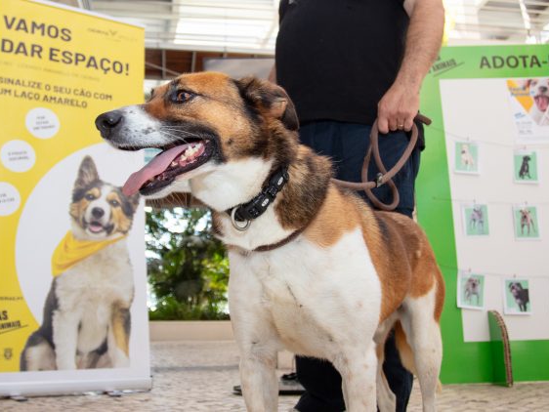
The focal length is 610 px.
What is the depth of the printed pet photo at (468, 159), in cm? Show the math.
Opposite edges: (466, 141), (466, 173)
Real span ~ 25.0 cm
Span in the image = 173 - 141 = 32 px
Distance = focal length * real span / span in the image = 610 * 25.0 / 32 = 476.6 cm
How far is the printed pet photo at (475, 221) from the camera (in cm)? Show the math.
Opposite edges: (473, 202), (473, 235)
Real span ~ 24.7 cm
Span in the image = 235 - 202 = 33 px
Distance = focal length * real span / span in the image = 610 * 24.7 / 33 = 456.6 cm
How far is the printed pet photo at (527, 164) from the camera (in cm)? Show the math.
Opposite edges: (525, 150), (525, 183)
Real span ~ 25.2 cm
Span in the image = 183 - 150 = 33 px
Distance = focal length * real span / span in the image = 610 * 25.2 / 33 = 465.8 cm
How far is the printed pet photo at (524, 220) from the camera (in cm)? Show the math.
Opposite edges: (526, 205), (526, 238)
Real span ~ 24.7 cm
Span in the image = 238 - 205 = 33 px
Distance = focal length * real span / span in the image = 610 * 24.7 / 33 = 456.6 cm
